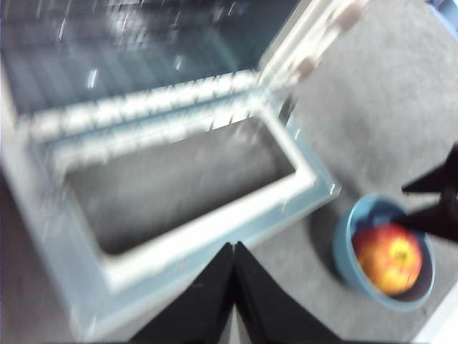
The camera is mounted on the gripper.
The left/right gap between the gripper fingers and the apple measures 16 cm to the right.
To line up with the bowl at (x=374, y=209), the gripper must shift right.
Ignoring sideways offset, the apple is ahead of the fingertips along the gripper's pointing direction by 20 cm.
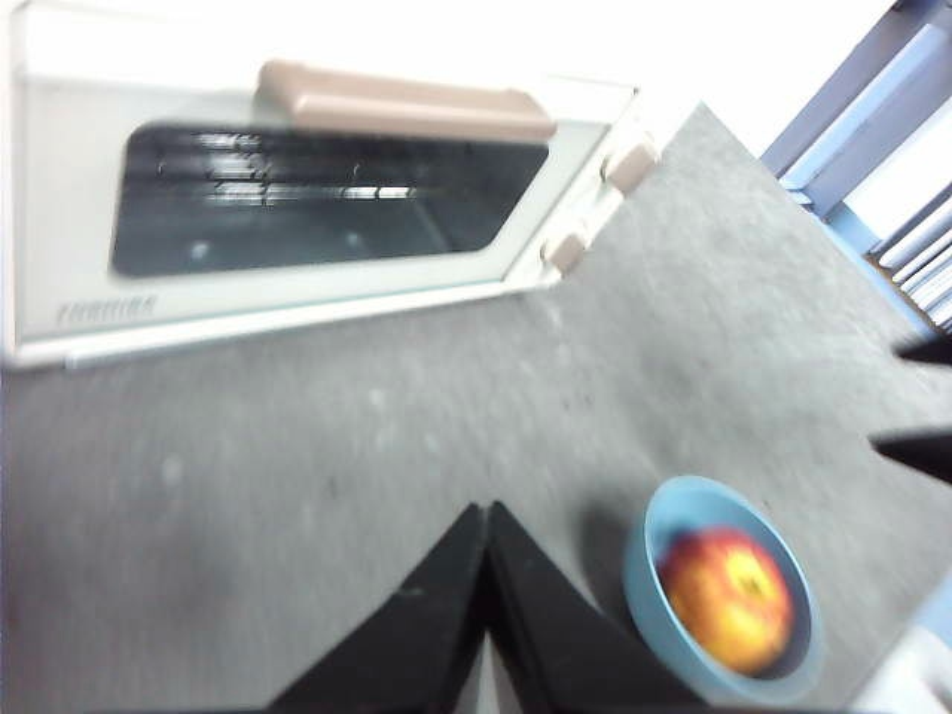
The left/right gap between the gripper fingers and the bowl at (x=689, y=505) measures 13 cm to the right.
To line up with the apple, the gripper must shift right.
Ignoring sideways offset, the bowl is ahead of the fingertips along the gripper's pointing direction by 27 cm.
